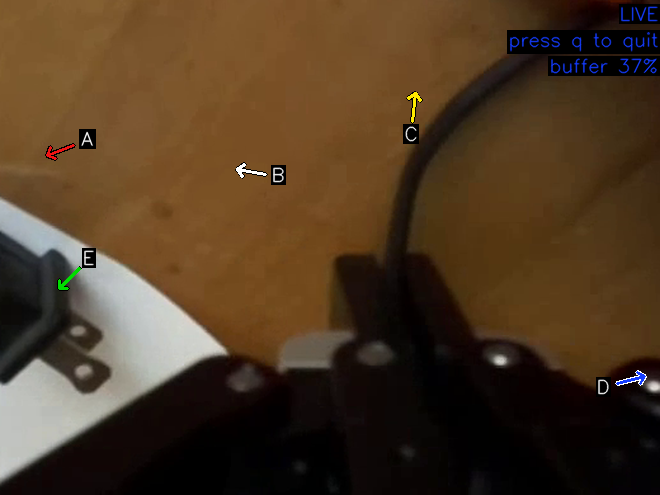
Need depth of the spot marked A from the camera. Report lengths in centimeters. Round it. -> 16
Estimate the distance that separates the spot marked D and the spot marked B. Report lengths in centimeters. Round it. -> 7
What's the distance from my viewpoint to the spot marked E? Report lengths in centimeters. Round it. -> 17
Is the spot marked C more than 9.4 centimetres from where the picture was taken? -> yep
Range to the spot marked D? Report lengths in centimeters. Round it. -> 13
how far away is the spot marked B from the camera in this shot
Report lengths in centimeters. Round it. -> 17
